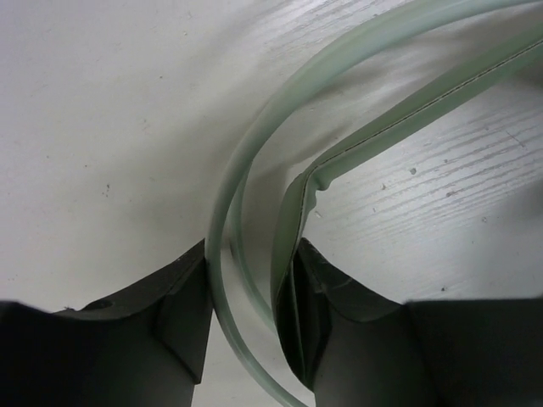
how far away is the spot at pixel (x=151, y=160) from the spot at pixel (x=55, y=252)
I need it in centimetres. No need to be exact.
7
What's the camera's distance to the spot at pixel (x=55, y=252) (centimetres)? No need to be exact.
16
Could you tell me how far apart the spot at pixel (x=115, y=160) and the spot at pixel (x=472, y=108) really are (centimetres)? No need to be exact.
15
In terms of depth, which comes first from the camera: the spot at pixel (x=506, y=94) or the spot at pixel (x=19, y=240)?
spot at pixel (x=506, y=94)
The spot at pixel (x=217, y=91) is how far from the camera (centimetres)? No need to be exact.
13
6.5 centimeters — is the spot at pixel (x=151, y=160) closer than that to the camera?
No.
What depth does the camera see the spot at pixel (x=472, y=108) at (centimetres)? No need to be exact.
13
